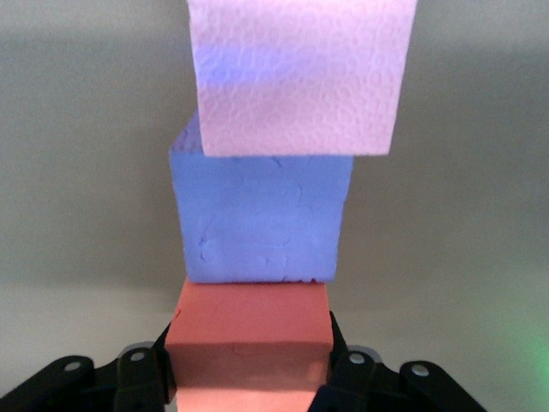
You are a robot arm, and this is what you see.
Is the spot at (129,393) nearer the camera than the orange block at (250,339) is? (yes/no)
Yes
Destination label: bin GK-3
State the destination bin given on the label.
Bin GK-3
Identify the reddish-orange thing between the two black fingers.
It is a reddish-orange block.
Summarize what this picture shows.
A reddish-orange block sits between black gripper fingers, with a blue block and a pale pink textured block lined up beyond it against a plain grey surface.
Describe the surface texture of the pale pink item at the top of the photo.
Bumpy and dimpled
